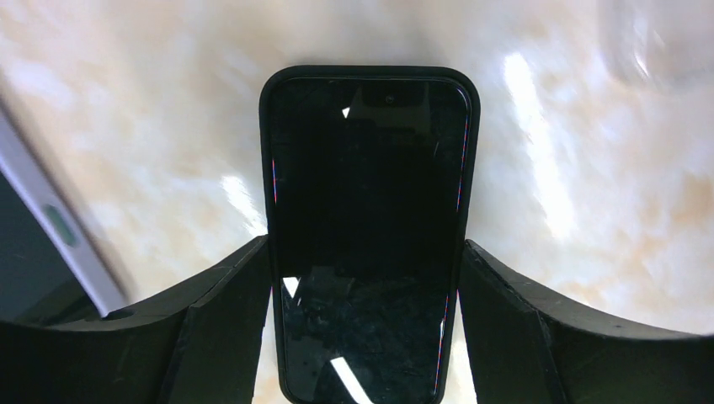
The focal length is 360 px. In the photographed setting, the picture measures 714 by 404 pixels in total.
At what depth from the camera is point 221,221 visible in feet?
0.508

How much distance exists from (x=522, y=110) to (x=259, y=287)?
11.3cm

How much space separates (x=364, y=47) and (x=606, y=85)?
88mm

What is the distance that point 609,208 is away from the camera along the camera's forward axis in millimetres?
143

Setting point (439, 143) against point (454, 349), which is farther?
point (454, 349)

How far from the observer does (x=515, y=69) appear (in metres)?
0.129

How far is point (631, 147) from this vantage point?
0.135 metres

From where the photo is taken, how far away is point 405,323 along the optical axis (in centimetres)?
15.2

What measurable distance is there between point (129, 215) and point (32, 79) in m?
0.062

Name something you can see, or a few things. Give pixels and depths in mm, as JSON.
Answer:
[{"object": "phone", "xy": [368, 209], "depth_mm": 135}]

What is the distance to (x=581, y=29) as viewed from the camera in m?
0.124

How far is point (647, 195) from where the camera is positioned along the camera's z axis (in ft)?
0.461

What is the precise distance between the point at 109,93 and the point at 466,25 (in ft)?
0.450

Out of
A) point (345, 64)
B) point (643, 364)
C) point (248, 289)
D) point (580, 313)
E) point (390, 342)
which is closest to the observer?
point (643, 364)

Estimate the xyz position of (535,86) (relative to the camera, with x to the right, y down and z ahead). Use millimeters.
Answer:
(62, -42, 130)

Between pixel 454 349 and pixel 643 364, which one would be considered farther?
pixel 454 349

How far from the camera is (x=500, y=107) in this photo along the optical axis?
13.4 centimetres

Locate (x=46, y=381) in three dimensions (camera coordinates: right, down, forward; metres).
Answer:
(-0.041, 0.023, 0.046)
